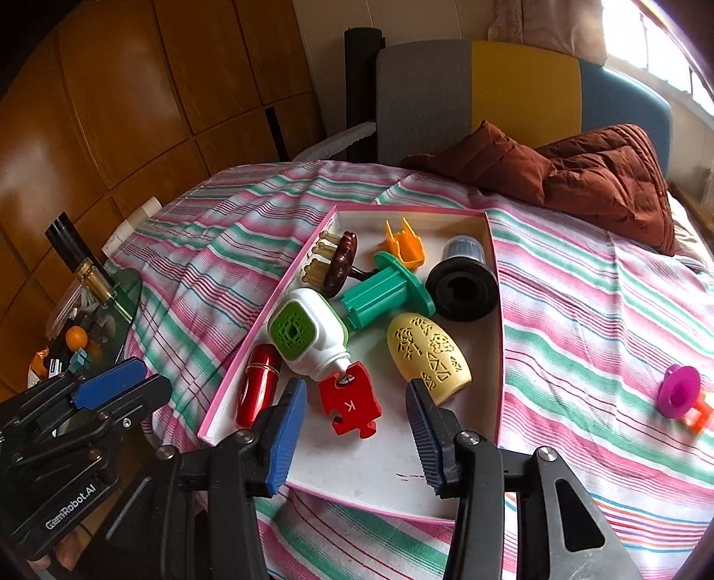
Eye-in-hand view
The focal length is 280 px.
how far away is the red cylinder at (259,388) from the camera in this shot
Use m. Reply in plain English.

The red cylinder at (259,388) is at a depth of 0.18 m.

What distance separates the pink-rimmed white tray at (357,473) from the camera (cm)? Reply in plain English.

Seen from the camera, the pink-rimmed white tray at (357,473) lies at a depth of 15 cm.

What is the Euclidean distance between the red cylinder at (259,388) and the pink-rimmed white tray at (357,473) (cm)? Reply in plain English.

A string stretched from the red cylinder at (259,388) to the pink-rimmed white tray at (357,473) would measure 9 cm.

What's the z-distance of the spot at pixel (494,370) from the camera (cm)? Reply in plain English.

In this image, the depth of the spot at pixel (494,370) is roughly 17 cm.

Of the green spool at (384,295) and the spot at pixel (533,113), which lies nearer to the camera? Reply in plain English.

Of the green spool at (384,295) and the spot at pixel (533,113), the one in front from the camera's view is the green spool at (384,295).

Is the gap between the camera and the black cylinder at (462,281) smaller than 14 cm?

No.

